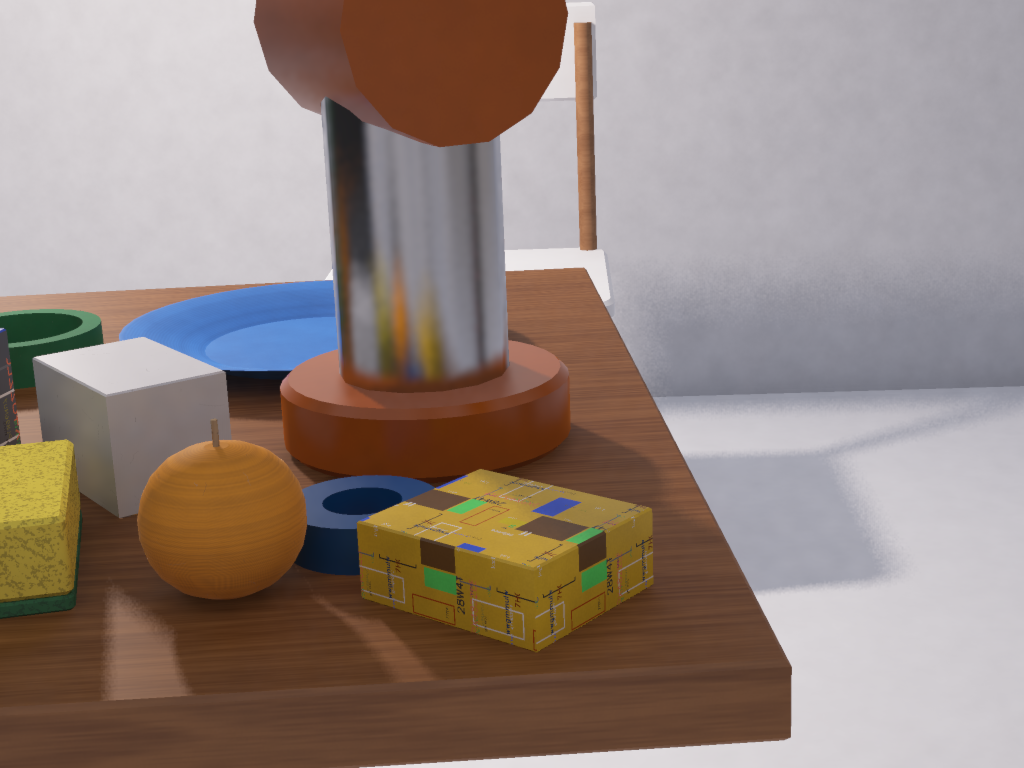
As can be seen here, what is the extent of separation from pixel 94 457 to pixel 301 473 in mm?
94

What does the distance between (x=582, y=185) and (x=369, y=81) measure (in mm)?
1912

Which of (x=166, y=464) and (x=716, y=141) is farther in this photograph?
(x=716, y=141)

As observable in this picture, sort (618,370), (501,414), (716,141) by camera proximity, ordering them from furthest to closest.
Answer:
(716,141) → (618,370) → (501,414)

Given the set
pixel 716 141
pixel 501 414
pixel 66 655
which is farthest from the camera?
pixel 716 141

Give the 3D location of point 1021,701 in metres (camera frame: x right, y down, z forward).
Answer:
(0.644, 0.401, 2.018)

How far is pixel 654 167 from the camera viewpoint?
3253mm

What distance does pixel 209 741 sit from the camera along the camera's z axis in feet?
1.713

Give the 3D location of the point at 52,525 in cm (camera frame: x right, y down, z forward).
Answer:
(-16.7, 5.1, 58.0)

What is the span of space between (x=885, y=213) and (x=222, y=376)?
2.741 metres

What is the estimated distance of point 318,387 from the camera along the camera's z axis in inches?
29.18

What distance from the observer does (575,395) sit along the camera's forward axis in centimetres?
83.7

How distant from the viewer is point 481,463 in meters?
0.711

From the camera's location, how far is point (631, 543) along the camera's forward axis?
57.5cm

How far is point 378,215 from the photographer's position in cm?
70.7

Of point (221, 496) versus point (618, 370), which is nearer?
point (221, 496)

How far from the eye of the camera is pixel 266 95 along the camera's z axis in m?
3.234

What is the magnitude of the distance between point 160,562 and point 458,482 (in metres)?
0.117

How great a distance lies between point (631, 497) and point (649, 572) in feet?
0.323

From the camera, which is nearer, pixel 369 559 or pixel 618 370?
pixel 369 559

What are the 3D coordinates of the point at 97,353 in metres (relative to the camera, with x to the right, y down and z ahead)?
(-0.191, -0.014, 0.736)

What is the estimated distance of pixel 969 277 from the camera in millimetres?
3298

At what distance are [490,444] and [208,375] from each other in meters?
0.127
